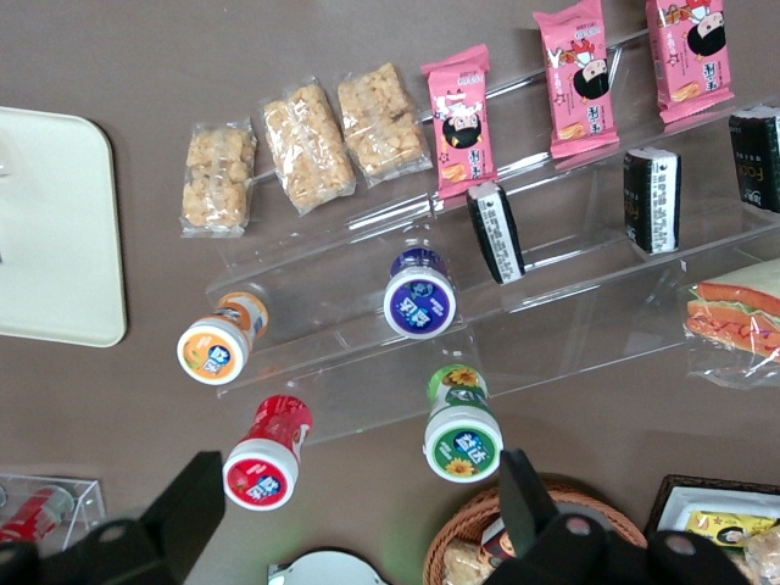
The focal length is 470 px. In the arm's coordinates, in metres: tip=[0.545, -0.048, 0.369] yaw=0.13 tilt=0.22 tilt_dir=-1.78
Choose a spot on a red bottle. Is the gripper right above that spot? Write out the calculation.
Red bottle: at (268, 457)
Spot straight below the gripper: (404, 267)
Error right in the image ≈ -0.096 m
Error up in the image ≈ -0.121 m
Image right, in the arm's axes = (cos(yaw), sin(yaw)) = (cos(0.13), sin(0.13)) = (0.992, 0.130)
Image up, in the arm's axes = (-sin(yaw), cos(yaw)) = (-0.130, 0.992)
Move = error right * image right + error up * image up = -0.096 * (0.992, 0.130) + (-0.121) * (-0.130, 0.992) = (-0.080, -0.133) m
Target = tip + move = (0.545, -0.048) + (-0.080, -0.133) = (0.465, -0.181) m
Distance to move = sqrt((-0.080)^2 + (-0.133)^2) = 0.155 m
Lined up (within 0.02 m)? 0.155 >= 0.02, so no
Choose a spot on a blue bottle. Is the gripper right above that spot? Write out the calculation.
Blue bottle: at (419, 295)
Spot straight below the gripper: (404, 267)
Error right in the image ≈ 0.013 m
Error up in the image ≈ -0.017 m
Image right, in the arm's axes = (cos(yaw), sin(yaw)) = (cos(0.13), sin(0.13)) = (0.992, 0.130)
Image up, in the arm's axes = (-sin(yaw), cos(yaw)) = (-0.130, 0.992)
Move = error right * image right + error up * image up = 0.013 * (0.992, 0.130) + (-0.017) * (-0.130, 0.992) = (0.015, -0.015) m
Target = tip + move = (0.545, -0.048) + (0.015, -0.015) = (0.560, -0.063) m
Distance to move = sqrt(0.015^2 + (-0.015)^2) = 0.021 m
Lined up (within 0.02 m)? 0.021 >= 0.02, so no
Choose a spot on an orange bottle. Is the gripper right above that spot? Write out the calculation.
Orange bottle: at (219, 340)
Spot straight below the gripper: (404, 267)
Error right in the image ≈ -0.147 m
Error up in the image ≈ -0.054 m
Image right, in the arm's axes = (cos(yaw), sin(yaw)) = (cos(0.13), sin(0.13)) = (0.992, 0.130)
Image up, in the arm's axes = (-sin(yaw), cos(yaw)) = (-0.130, 0.992)
Move = error right * image right + error up * image up = -0.147 * (0.992, 0.130) + (-0.054) * (-0.130, 0.992) = (-0.139, -0.073) m
Target = tip + move = (0.545, -0.048) + (-0.139, -0.073) = (0.406, -0.121) m
Distance to move = sqrt((-0.139)^2 + (-0.073)^2) = 0.157 m
Lined up (within 0.02 m)? 0.157 >= 0.02, so no
